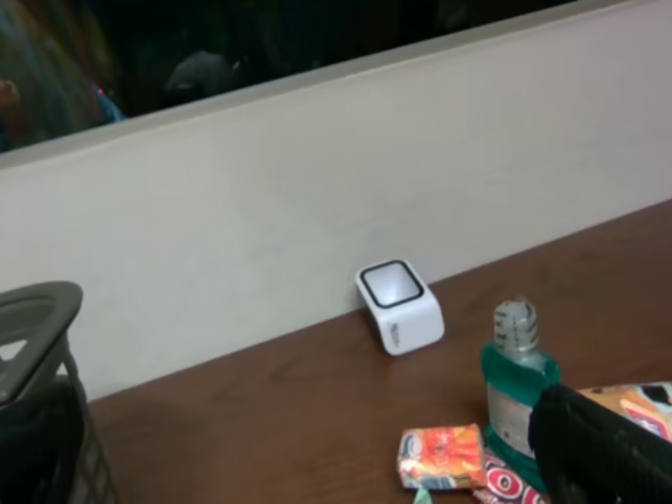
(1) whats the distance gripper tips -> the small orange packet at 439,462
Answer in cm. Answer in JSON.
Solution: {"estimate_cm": 37.1}
